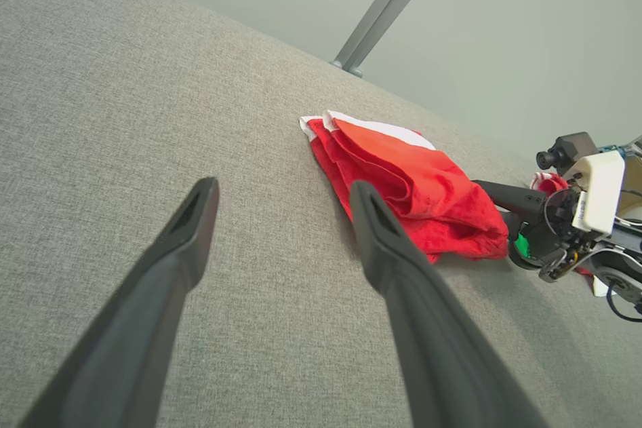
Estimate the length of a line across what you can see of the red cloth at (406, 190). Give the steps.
Physical size ~ 19.7 cm
Edges: (311, 140), (505, 243)
Apparent size = sqrt((505 - 311)**2 + (243 - 140)**2) = 220 px
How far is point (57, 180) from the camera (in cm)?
17.9
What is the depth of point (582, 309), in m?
0.346
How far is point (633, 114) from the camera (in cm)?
82.3
